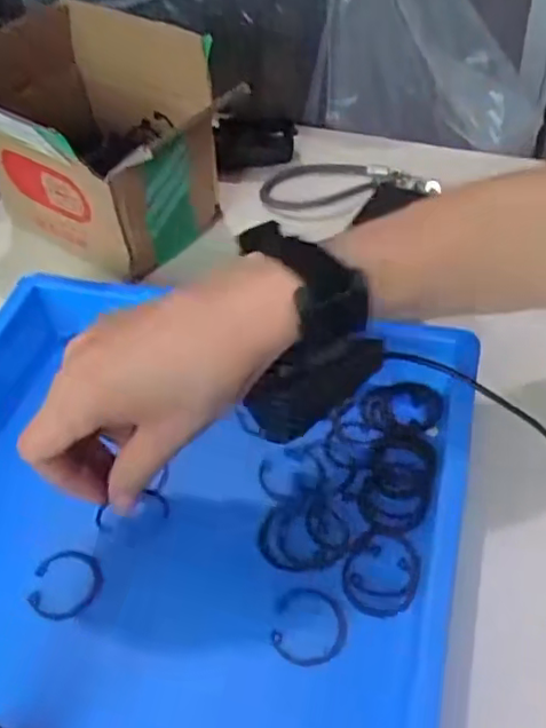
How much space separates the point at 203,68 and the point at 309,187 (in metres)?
0.142

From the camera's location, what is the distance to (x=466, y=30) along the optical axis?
2.076 ft

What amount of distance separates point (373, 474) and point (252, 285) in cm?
15.0

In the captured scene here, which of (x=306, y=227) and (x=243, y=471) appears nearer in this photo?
(x=243, y=471)

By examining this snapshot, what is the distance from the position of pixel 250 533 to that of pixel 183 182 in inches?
10.79

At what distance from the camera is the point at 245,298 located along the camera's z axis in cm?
29.3

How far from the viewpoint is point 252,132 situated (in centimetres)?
62.6

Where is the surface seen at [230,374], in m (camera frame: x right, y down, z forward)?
(-0.018, 0.005, 0.294)

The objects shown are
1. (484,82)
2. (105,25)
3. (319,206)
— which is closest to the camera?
(105,25)

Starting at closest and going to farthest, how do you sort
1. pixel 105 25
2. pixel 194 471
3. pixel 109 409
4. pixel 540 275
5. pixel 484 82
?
pixel 109 409
pixel 540 275
pixel 194 471
pixel 105 25
pixel 484 82

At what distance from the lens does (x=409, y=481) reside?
0.390 meters

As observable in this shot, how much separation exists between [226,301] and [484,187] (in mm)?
146

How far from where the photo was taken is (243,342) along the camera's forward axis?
290mm

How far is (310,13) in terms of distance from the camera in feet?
2.002

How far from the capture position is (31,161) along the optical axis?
500mm

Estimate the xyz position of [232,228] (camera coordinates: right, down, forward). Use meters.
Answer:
(-0.032, -0.106, 0.557)

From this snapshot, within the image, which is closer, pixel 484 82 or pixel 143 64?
pixel 143 64

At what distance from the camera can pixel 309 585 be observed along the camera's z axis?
350 millimetres

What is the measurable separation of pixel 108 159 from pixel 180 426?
0.305m

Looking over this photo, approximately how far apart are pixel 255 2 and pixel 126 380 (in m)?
0.462

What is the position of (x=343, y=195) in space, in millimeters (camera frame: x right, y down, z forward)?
(57, -137, 580)

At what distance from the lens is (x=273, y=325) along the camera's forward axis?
29.0cm
